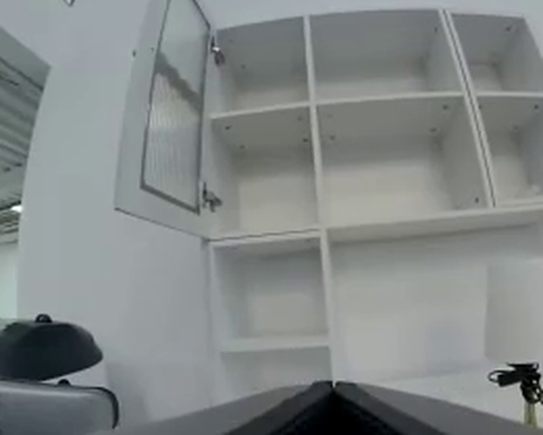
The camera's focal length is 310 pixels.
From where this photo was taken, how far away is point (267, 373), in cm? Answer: 93.1 centimeters
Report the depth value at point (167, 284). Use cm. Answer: 111.0 centimeters
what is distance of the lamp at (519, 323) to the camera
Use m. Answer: 0.413 meters
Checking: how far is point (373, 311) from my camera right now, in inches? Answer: 35.1 inches
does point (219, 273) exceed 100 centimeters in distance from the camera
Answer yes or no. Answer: No
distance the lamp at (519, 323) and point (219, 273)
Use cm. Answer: 66.7 centimeters
